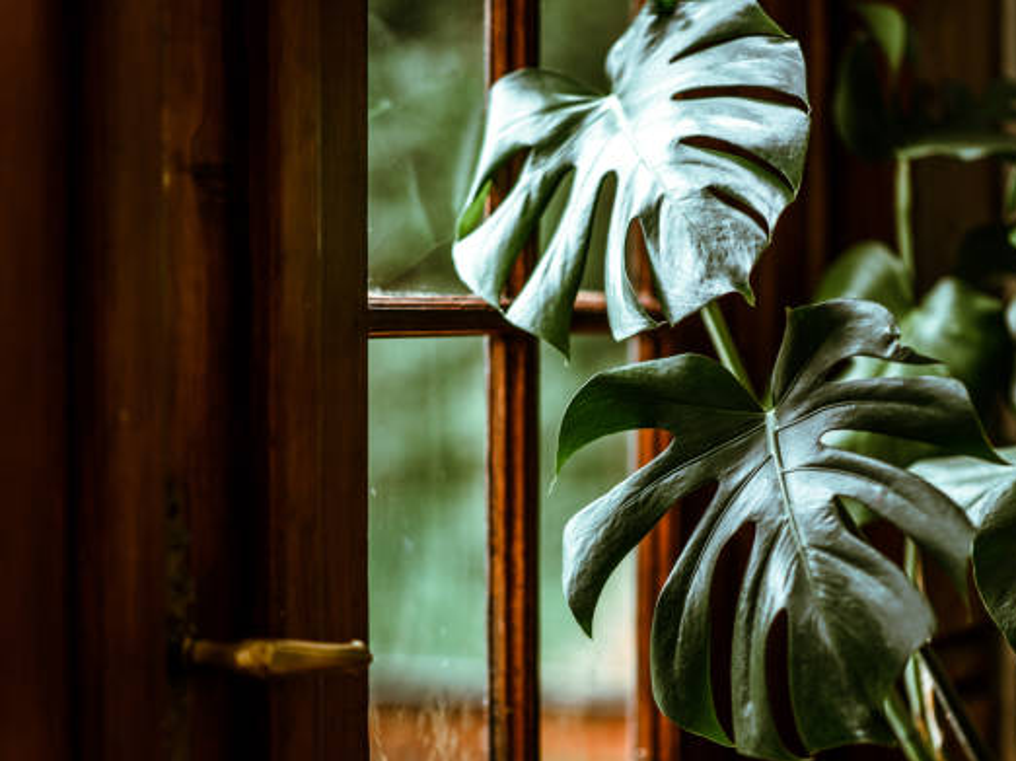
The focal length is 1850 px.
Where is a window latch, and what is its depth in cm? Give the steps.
Pixel: (275, 656)
Edge pixels: (181, 654), (370, 658)
Size in the image = sqrt((370 - 181)^2 + (658 - 654)^2) = 189 px
Actual size ≈ 11.2 cm
Depth = focal length * actual size / size in the image = 1850 * 11.2 / 189 = 109.6 cm
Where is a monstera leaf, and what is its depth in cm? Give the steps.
Pixel: (785, 522)
Edge pixels: (773, 756), (789, 312)
Size in the image = sqrt((789 - 773)^2 + (756 - 312)^2) = 444 px
Actual size ≈ 25.3 cm
Depth = focal length * actual size / size in the image = 1850 * 25.3 / 444 = 105.4 cm
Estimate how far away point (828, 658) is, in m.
0.978
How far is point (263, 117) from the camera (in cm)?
114.1
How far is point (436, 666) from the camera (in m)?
1.290
